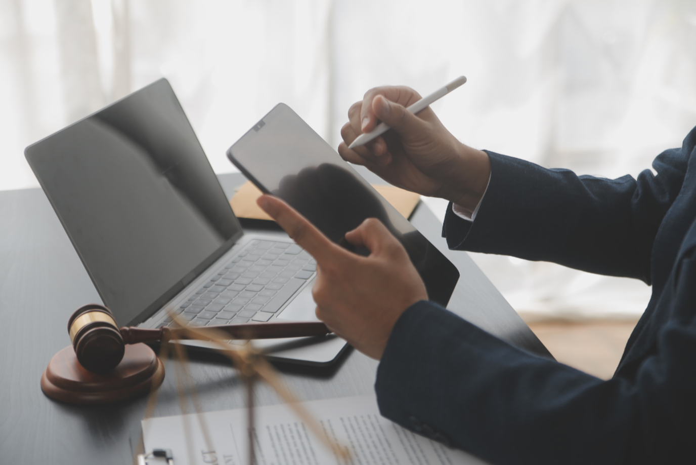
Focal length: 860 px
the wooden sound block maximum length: 105 millimeters
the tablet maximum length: 256 millimeters
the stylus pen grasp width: 10 millimeters
